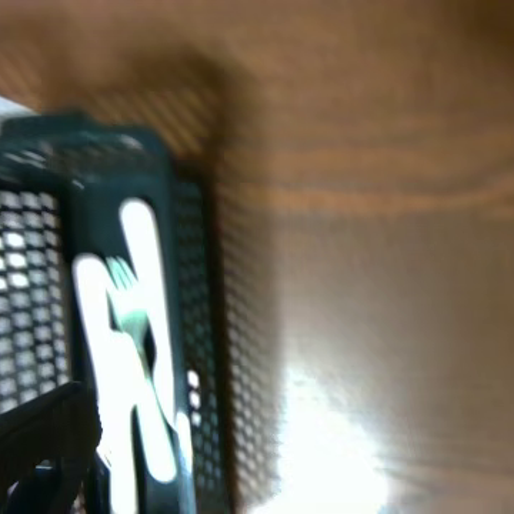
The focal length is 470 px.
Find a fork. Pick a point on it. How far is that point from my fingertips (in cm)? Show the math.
Where the fingertips would meet: at (310, 425), depth ≈ 9.5 cm
Fork: at (126, 294), depth ≈ 31.6 cm
Ahead = object depth - fingertip depth = 31.6 - 9.5 = 22.1 cm
Right of the fingertips ≈ -12.6 cm
Down from the fingertips ≈ -0.8 cm
Distance = √(ahead² + right² + down²) = √(22.1² + (-12.6)² + (-0.8)²) = 25.5 cm
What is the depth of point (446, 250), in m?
0.289
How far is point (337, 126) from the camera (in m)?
0.294
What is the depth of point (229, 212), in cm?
31.2
